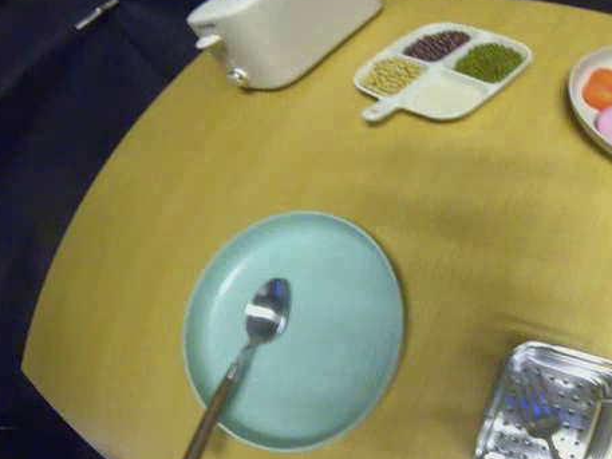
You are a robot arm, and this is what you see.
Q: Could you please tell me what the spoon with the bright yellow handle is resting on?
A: The spoon's handle is brown, not yellow; it's resting on a round plate.
Q: Now determine: the pale green plate seen at (331,365) or the divided white dish seen at (443,68), which is farther from the camera?
A: divided white dish
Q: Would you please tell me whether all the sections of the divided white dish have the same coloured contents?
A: No, its sections hold contents of different colours, including dark red, green and beige.
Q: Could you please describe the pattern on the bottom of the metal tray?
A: The bottom of the metal tray is dotted with small holes.
